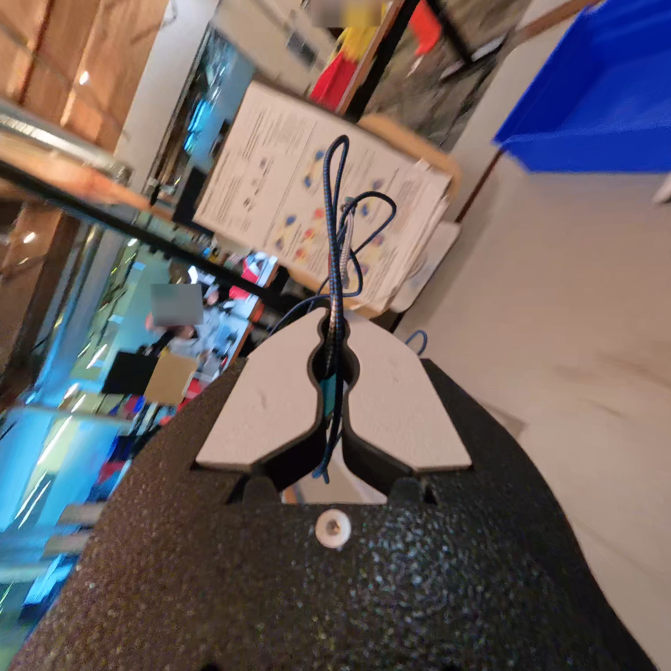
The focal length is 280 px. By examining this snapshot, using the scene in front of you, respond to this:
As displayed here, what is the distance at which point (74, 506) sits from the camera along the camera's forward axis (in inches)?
90.46

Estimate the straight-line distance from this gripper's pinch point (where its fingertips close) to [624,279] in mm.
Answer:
438

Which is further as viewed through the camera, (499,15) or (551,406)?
(499,15)

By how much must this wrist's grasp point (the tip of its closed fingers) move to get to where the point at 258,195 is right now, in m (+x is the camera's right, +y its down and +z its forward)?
(-0.155, -0.271, 0.425)

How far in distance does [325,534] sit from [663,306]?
47.6cm

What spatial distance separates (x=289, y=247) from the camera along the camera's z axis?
1.874 ft

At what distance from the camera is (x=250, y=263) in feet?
6.228

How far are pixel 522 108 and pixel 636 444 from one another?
1.758ft

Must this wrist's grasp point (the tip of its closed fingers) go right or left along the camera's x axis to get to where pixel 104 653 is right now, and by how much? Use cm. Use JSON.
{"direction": "left", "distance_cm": 3.0}

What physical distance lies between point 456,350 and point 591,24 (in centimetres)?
55.6

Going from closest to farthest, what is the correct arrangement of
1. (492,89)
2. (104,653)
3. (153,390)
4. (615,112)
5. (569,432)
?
(104,653)
(569,432)
(615,112)
(492,89)
(153,390)

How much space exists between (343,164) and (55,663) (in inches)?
9.99

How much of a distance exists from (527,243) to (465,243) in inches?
5.17

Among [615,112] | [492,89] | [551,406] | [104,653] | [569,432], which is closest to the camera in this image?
[104,653]

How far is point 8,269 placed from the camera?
4.630m

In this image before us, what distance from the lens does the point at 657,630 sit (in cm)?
25.5

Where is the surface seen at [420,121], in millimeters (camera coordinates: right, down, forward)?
(716, -1808, 2377)

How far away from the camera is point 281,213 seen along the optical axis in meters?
0.565

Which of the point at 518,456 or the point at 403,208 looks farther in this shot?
the point at 403,208

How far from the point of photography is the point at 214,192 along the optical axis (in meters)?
0.580

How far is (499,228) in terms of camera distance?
54.2 centimetres

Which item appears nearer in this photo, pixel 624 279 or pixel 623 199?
pixel 624 279

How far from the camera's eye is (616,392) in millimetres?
332

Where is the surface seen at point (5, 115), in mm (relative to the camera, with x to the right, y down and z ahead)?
(-2662, -1775, 2268)

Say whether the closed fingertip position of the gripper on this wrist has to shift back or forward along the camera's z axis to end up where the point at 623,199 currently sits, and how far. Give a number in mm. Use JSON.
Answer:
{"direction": "forward", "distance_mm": 252}

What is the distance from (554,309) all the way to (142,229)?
3.049ft

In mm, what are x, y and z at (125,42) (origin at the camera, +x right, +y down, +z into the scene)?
(-3465, -4831, 4641)
